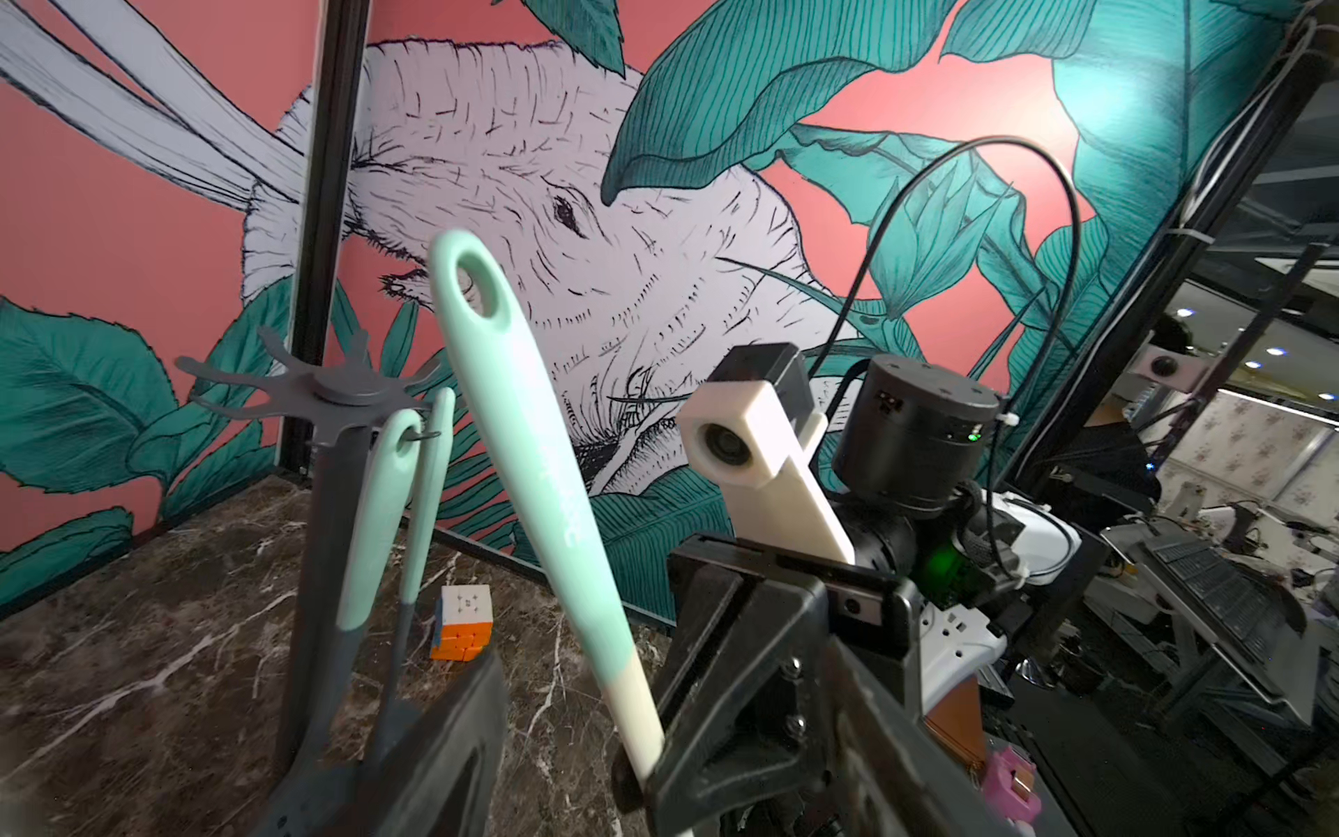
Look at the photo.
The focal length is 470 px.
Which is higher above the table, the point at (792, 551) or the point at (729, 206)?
The point at (729, 206).

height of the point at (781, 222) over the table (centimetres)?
About 56.2 centimetres.

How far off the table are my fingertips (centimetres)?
About 42.9 centimetres.

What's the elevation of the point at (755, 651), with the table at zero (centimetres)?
About 39.9 centimetres.

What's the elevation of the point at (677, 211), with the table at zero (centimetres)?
About 52.7 centimetres.

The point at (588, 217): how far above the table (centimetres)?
About 48.1 centimetres.

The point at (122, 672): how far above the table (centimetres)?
About 0.0 centimetres.

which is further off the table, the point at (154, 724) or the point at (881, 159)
The point at (881, 159).

